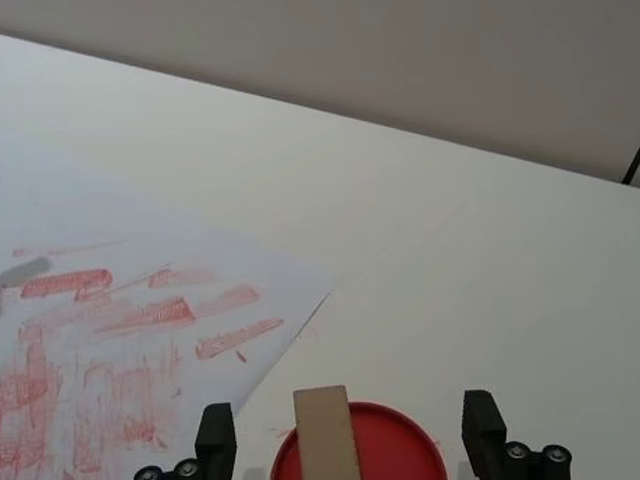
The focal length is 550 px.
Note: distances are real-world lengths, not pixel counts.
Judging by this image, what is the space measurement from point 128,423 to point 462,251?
0.609ft

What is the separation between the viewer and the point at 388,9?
342mm

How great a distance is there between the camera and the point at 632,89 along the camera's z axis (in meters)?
0.304

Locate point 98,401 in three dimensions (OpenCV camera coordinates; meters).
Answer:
(-0.093, 0.068, 0.227)

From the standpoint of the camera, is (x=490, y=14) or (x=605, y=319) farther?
(x=490, y=14)

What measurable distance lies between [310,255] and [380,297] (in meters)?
0.045

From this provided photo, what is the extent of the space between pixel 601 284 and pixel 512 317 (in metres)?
0.055

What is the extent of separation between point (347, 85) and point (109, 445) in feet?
0.916

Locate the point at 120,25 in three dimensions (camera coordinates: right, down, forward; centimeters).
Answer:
(-15.0, -16.1, 42.4)

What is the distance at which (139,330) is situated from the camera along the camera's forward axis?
25.5 centimetres

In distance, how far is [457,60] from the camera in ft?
1.123

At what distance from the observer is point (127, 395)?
0.229 metres

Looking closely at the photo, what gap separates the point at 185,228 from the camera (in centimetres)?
30.5

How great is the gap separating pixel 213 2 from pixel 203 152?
0.368 ft

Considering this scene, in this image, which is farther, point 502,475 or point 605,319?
point 605,319

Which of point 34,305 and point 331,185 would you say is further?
point 331,185

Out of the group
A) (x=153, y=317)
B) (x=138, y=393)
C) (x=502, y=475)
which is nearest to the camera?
(x=502, y=475)

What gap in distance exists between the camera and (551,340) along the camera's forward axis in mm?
255

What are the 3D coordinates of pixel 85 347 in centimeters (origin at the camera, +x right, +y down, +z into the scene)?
(-10.6, 4.9, 24.7)

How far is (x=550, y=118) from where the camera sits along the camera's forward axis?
1.106 ft

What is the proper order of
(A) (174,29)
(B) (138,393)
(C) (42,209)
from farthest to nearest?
(A) (174,29) > (C) (42,209) > (B) (138,393)

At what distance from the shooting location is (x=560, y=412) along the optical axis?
0.742 feet

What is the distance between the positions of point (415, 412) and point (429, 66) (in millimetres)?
226
